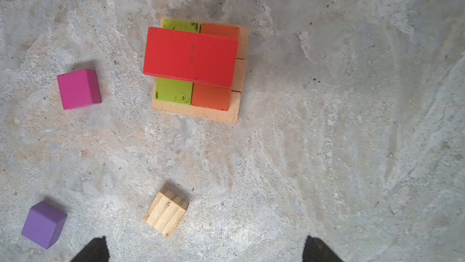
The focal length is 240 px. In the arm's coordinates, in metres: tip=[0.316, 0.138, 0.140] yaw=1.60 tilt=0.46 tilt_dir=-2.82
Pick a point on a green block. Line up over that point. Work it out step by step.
Green block: at (172, 90)
Going straight down, the gripper lands at: (221, 168)
Gap right in the picture ≈ -0.037 m
Gap up in the picture ≈ 0.065 m
Picture right, in the arm's axes = (cos(yaw), sin(yaw)) = (cos(1.60), sin(1.60)) = (-0.029, 1.000)
Picture up, in the arm's axes = (-sin(yaw), cos(yaw)) = (-1.000, -0.029)
Move = gap right × picture right + gap up × picture up = -0.037 × (-0.029, 1.000) + 0.065 × (-1.000, -0.029) = (-0.064, -0.039) m
Target = tip + move = (0.316, 0.138) + (-0.064, -0.039) = (0.252, 0.099) m
Distance to move = √((-0.064)² + (-0.039)²) = 0.075 m
Lined up to begin with (within 0.02 m)? 0.075 ≥ 0.02, so no
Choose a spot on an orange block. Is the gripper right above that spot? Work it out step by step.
Orange block: at (210, 96)
Going straight down, the gripper lands at: (221, 168)
Gap right in the picture ≈ -0.006 m
Gap up in the picture ≈ 0.060 m
Picture right, in the arm's axes = (cos(yaw), sin(yaw)) = (cos(1.60), sin(1.60)) = (-0.029, 1.000)
Picture up, in the arm's axes = (-sin(yaw), cos(yaw)) = (-1.000, -0.029)
Move = gap right × picture right + gap up × picture up = -0.006 × (-0.029, 1.000) + 0.060 × (-1.000, -0.029) = (-0.060, -0.008) m
Target = tip + move = (0.316, 0.138) + (-0.060, -0.008) = (0.256, 0.130) m
Distance to move = √((-0.060)² + (-0.008)²) = 0.061 m
Lined up (within 0.02 m)? 0.061 ≥ 0.02, so no
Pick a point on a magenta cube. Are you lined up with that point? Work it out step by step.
Magenta cube: at (79, 87)
Going straight down, the gripper lands at: (221, 168)
Gap right in the picture ≈ -0.125 m
Gap up in the picture ≈ 0.070 m
Picture right, in the arm's axes = (cos(yaw), sin(yaw)) = (cos(1.60), sin(1.60)) = (-0.029, 1.000)
Picture up, in the arm's axes = (-sin(yaw), cos(yaw)) = (-1.000, -0.029)
Move = gap right × picture right + gap up × picture up = -0.125 × (-0.029, 1.000) + 0.070 × (-1.000, -0.029) = (-0.066, -0.127) m
Target = tip + move = (0.316, 0.138) + (-0.066, -0.127) = (0.250, 0.011) m
Distance to move = √((-0.066)² + (-0.127)²) = 0.143 m
Lined up (within 0.02 m)? 0.143 ≥ 0.02, so no
